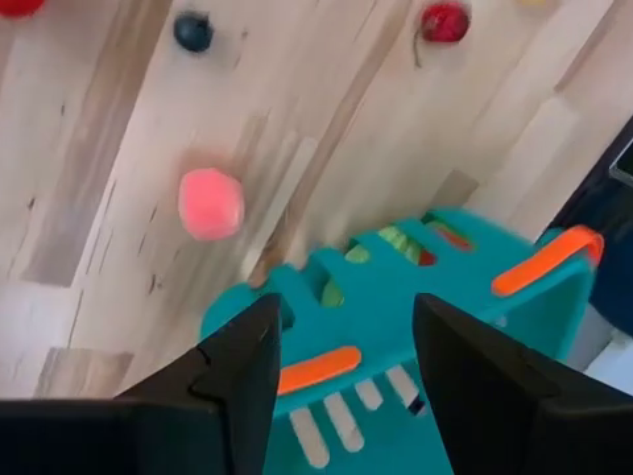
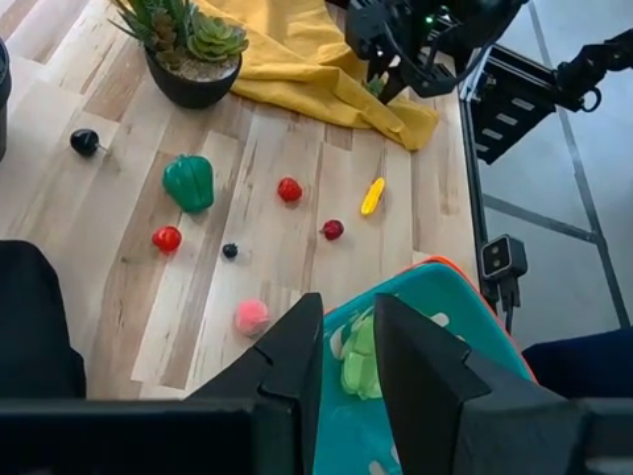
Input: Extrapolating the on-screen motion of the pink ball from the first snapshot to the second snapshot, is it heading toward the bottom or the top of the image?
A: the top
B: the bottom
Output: B
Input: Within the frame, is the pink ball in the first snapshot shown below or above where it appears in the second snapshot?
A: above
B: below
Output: A
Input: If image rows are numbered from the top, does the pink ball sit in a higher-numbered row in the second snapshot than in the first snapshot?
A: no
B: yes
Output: B
